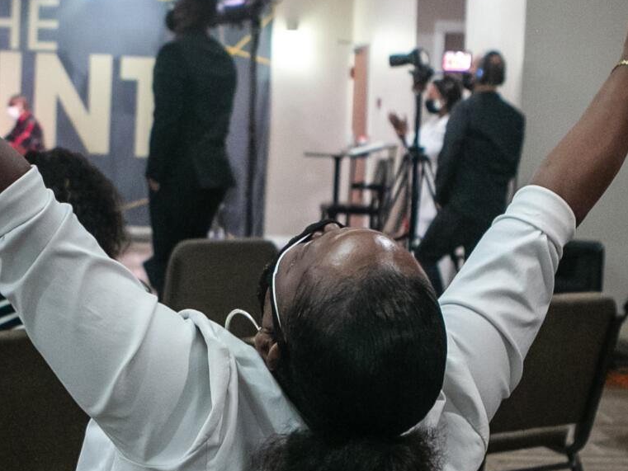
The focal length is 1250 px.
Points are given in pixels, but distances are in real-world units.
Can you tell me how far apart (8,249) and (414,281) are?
1.13 feet

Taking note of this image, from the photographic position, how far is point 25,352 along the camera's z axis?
7.35 feet

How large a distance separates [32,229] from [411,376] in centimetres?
34

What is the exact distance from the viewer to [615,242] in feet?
22.8

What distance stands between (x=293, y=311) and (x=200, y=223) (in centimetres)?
425

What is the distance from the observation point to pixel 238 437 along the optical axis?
109 cm

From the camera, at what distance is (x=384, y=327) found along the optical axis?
1.05 metres

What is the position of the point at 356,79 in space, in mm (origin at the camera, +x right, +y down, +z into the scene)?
(394, -1496, 12263)

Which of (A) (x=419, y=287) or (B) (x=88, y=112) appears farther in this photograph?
(B) (x=88, y=112)

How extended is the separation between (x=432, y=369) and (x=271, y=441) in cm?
15

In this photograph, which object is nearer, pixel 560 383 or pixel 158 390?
pixel 158 390

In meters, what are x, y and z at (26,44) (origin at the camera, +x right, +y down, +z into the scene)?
(-2.65, -1.76, 11.47)

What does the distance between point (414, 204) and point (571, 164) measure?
603 cm

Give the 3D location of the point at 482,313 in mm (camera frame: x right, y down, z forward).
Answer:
(167, 78, 1271)

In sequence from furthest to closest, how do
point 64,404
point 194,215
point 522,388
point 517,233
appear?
point 194,215 > point 522,388 > point 64,404 > point 517,233

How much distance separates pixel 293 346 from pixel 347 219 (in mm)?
8544

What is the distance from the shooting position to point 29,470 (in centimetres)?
234

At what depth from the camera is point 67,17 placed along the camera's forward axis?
11465mm

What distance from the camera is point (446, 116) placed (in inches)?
311

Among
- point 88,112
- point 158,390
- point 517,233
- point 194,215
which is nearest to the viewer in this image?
point 158,390

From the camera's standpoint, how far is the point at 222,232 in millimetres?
10262

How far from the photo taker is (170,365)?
3.44 feet

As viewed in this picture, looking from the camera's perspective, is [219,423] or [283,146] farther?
[283,146]
